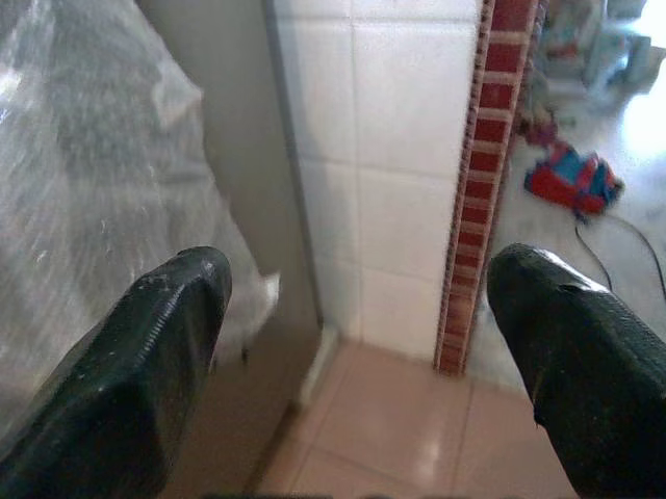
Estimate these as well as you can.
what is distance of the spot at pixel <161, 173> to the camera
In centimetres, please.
35.2 cm.
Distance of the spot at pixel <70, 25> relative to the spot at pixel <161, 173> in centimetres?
11.5 cm.
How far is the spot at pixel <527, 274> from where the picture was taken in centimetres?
8.6 cm.
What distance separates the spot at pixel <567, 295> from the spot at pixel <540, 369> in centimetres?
1.5 cm.
